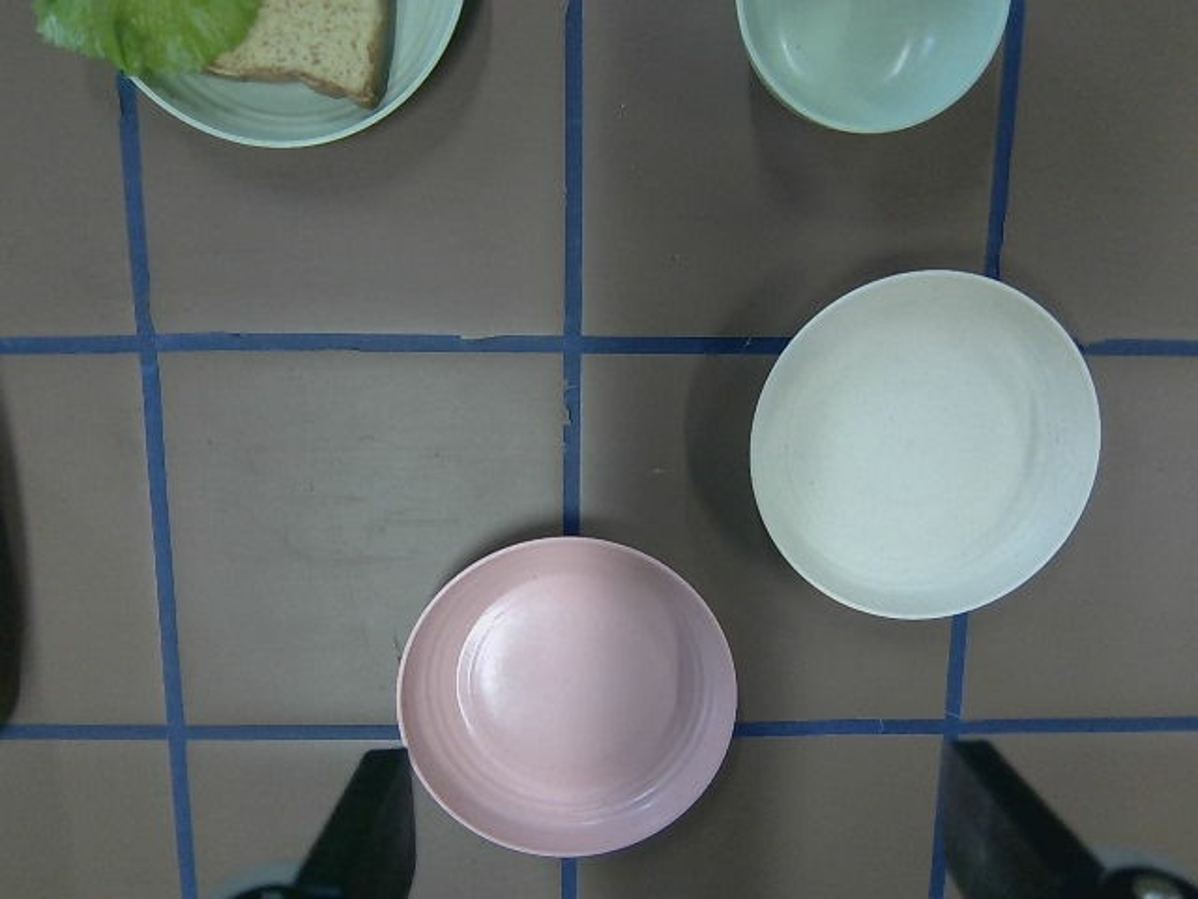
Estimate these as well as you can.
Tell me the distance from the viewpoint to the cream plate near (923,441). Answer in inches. approx. 20.2 inches
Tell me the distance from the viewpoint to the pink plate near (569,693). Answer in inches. approx. 21.2 inches
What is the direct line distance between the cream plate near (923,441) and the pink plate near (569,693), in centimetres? approx. 26.3 centimetres
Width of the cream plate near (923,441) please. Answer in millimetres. approx. 199 millimetres
